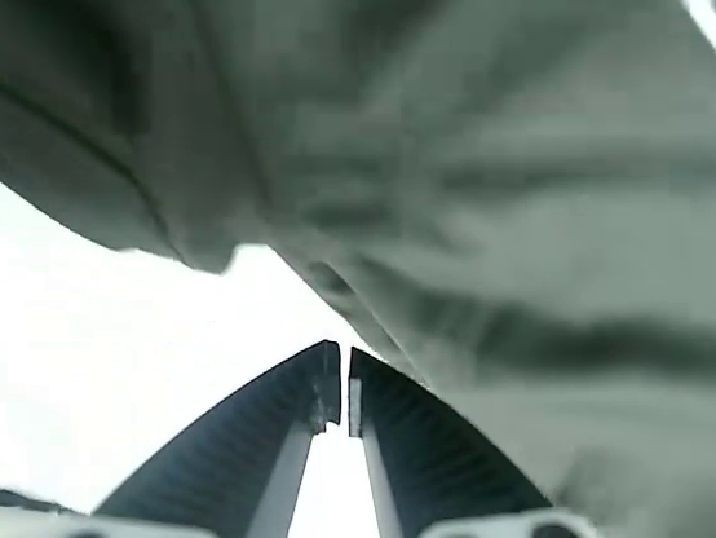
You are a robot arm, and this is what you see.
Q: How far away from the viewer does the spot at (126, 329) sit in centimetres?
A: 18.5
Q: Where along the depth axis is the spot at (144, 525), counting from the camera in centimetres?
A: 7.6
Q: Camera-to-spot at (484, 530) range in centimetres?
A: 7.5
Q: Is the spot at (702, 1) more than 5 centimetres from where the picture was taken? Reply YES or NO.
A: YES
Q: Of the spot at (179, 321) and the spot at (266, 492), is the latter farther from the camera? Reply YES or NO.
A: NO
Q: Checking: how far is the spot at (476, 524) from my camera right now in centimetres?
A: 7.6
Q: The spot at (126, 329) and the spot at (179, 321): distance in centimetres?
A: 1.8
